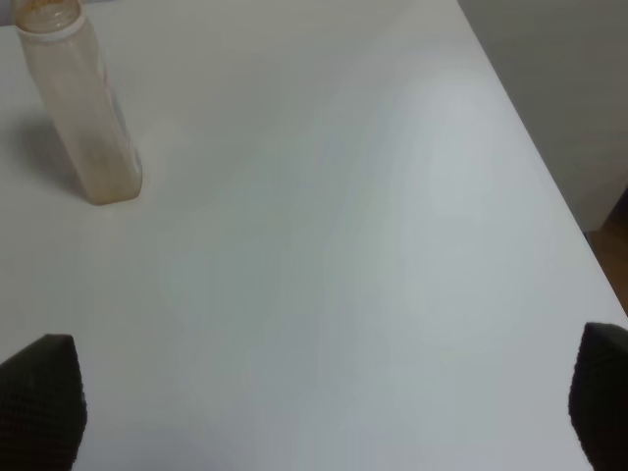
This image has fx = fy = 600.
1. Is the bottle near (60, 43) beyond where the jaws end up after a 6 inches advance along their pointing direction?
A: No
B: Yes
B
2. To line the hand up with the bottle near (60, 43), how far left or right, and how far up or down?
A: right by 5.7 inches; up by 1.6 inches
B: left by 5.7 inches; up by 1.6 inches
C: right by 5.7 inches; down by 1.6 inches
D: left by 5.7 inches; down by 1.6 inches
B
